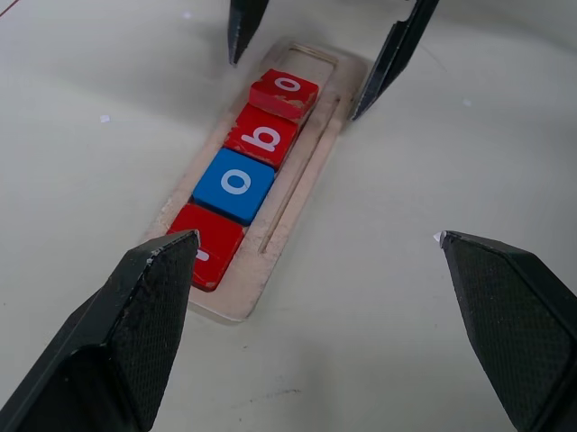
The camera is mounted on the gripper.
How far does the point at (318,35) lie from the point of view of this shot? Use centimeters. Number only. 22.1
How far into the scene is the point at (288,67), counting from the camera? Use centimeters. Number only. 20.8
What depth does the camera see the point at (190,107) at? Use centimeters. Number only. 19.3
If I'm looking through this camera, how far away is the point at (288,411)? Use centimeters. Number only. 13.2
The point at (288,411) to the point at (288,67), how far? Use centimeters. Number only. 17.8
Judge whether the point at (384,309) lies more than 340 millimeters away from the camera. No
